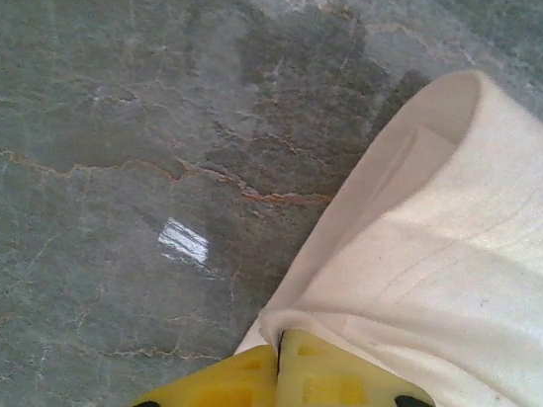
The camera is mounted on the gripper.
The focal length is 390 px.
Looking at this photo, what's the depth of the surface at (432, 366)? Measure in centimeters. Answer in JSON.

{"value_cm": 10.5}

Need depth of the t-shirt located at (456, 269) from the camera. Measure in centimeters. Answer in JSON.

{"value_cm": 9.6}

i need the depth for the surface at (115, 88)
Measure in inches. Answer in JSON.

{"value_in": 3.7}

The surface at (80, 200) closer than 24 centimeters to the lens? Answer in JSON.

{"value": true}

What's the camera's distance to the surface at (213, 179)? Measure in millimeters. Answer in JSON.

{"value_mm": 100}

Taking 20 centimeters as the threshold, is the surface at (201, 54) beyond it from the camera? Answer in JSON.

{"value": false}

